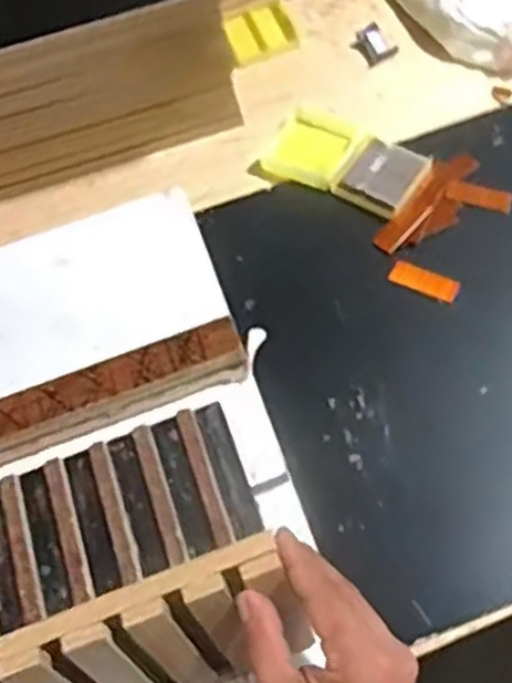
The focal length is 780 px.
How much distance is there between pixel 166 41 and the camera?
0.599m

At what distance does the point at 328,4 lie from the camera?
0.763 metres

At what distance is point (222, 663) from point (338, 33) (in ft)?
1.833

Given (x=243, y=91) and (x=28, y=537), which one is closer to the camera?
(x=28, y=537)

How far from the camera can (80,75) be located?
602 mm

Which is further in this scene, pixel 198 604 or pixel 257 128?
pixel 257 128

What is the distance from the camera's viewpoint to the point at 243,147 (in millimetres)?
696

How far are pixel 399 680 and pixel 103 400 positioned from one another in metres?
0.274

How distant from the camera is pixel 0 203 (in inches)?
27.86

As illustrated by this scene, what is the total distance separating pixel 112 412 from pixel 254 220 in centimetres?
20.0

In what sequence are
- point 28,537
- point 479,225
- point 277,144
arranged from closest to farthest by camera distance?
point 28,537 < point 479,225 < point 277,144

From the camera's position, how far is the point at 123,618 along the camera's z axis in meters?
0.393

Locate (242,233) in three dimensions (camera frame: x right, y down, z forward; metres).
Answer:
(-0.010, -0.088, 0.643)

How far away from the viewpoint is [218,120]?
0.692m

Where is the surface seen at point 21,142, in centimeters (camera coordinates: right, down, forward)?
(-18.6, -16.0, 65.4)

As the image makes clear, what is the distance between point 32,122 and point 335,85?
0.269 m

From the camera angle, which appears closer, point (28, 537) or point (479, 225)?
point (28, 537)

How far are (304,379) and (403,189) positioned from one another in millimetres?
174

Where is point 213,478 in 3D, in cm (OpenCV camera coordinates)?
(-2.7, 9.0, 52.3)

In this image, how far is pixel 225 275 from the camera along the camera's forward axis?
629 mm

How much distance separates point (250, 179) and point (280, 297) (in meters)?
0.122

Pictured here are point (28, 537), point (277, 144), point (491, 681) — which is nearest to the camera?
point (28, 537)

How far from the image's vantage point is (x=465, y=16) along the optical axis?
670mm
